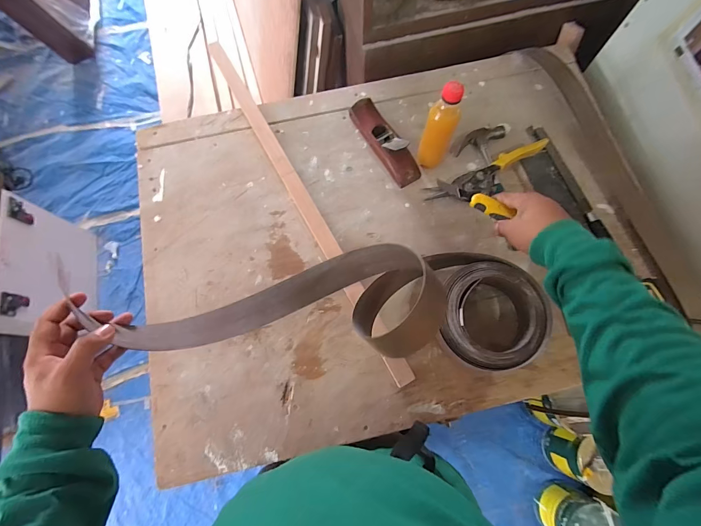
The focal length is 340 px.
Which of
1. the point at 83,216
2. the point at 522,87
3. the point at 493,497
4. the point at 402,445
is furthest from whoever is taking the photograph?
the point at 83,216

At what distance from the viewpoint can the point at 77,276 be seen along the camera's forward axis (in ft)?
4.301

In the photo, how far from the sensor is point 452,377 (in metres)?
0.552

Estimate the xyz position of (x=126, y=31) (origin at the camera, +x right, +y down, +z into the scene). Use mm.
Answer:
(-1126, -1165, 1724)

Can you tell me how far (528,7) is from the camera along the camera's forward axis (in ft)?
2.511

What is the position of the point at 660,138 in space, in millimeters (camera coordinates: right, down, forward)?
(579, -234, 642)

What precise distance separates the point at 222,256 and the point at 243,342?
0.524 feet

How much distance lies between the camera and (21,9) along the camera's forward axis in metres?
1.438

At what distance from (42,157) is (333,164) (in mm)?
1576

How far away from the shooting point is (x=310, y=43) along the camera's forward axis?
920mm

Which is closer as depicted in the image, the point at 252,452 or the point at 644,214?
the point at 252,452

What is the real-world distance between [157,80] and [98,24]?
48.7 centimetres

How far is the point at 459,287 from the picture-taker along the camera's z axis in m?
0.538

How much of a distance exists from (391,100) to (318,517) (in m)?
0.708

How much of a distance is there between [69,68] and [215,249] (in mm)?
1757

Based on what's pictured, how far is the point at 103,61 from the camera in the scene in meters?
1.656

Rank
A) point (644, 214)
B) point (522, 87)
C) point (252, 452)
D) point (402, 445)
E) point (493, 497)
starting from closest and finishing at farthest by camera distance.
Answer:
point (402, 445), point (252, 452), point (644, 214), point (522, 87), point (493, 497)

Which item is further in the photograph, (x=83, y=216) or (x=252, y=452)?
(x=83, y=216)

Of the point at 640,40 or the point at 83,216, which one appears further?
the point at 83,216

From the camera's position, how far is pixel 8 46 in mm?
1731

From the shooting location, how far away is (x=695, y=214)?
24.14 inches

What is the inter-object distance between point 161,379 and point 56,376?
242 mm

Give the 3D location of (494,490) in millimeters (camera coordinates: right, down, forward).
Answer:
(478, 754, 1136)
